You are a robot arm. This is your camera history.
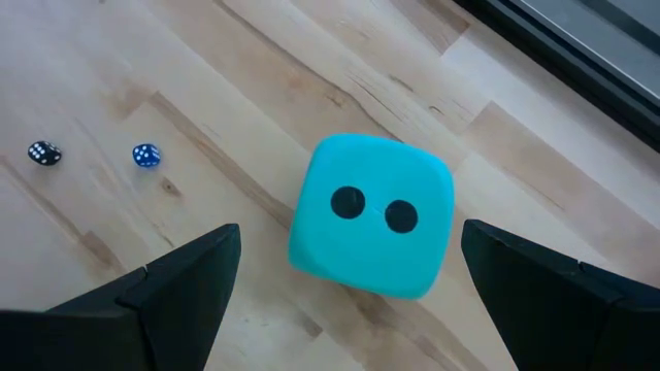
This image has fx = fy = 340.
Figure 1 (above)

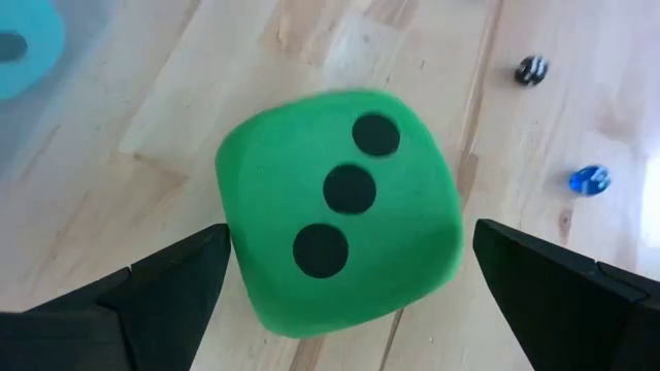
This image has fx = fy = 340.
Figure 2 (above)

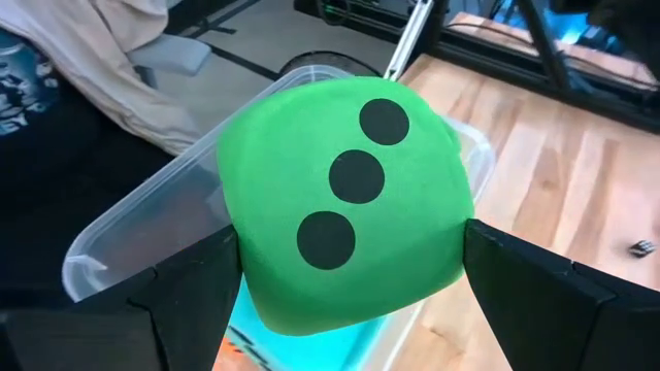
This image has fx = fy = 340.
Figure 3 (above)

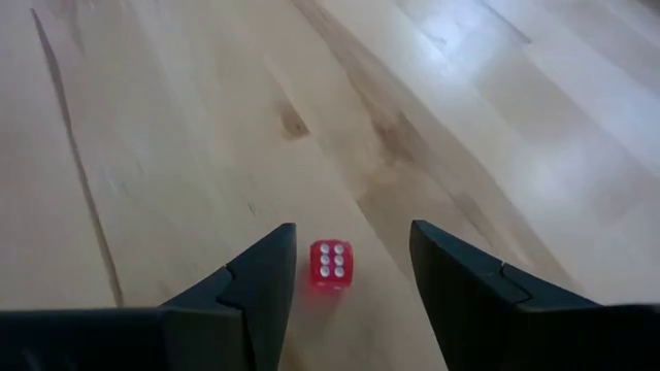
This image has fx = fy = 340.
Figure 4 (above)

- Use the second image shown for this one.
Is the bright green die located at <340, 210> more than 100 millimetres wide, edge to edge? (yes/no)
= no
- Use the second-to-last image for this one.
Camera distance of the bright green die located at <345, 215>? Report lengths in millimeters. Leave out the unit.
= 101
